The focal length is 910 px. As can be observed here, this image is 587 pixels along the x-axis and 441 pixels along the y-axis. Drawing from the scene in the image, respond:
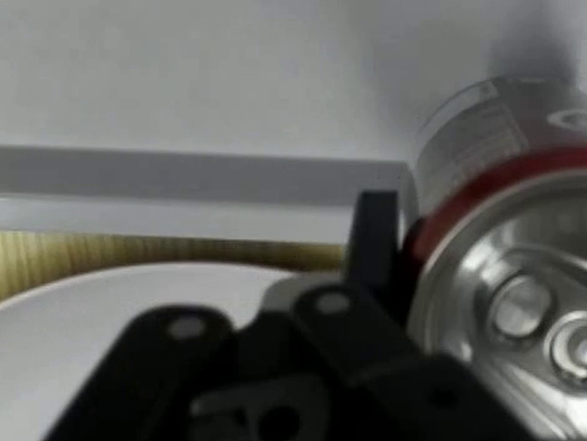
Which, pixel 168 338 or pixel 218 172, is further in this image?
pixel 218 172

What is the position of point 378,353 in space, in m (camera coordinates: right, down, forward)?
(0.010, 0.016, 0.109)

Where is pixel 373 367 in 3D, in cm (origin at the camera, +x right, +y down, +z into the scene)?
(0.9, 1.6, 10.3)

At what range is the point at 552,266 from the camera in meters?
0.142

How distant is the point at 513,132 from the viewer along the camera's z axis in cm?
15.9

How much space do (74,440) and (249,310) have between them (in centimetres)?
18.8

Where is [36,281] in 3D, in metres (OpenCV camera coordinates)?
(-0.080, 0.018, 0.301)

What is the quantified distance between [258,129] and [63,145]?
58mm

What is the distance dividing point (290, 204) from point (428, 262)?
121 millimetres

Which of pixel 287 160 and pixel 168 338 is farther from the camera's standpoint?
pixel 287 160

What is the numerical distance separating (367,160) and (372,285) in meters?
0.134

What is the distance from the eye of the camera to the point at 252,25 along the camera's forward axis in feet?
0.828

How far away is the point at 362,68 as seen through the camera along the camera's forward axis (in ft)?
0.836

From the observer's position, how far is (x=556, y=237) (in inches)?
5.58

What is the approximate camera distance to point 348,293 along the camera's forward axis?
124mm

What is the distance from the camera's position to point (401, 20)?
247mm

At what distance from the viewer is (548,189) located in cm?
14.0

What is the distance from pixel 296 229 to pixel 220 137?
3.5 cm

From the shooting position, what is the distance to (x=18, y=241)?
29.5 cm

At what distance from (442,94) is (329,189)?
0.042 m
